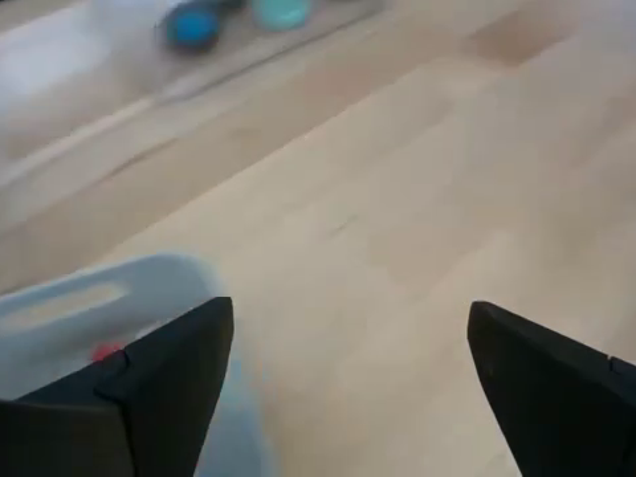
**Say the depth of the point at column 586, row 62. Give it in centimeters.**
37.1 centimeters

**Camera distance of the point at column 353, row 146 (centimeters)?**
31.4 centimeters

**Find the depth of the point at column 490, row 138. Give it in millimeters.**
329 millimeters

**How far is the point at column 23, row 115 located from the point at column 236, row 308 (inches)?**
8.2 inches

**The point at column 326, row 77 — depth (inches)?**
13.3 inches

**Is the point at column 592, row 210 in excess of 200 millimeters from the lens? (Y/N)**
Y

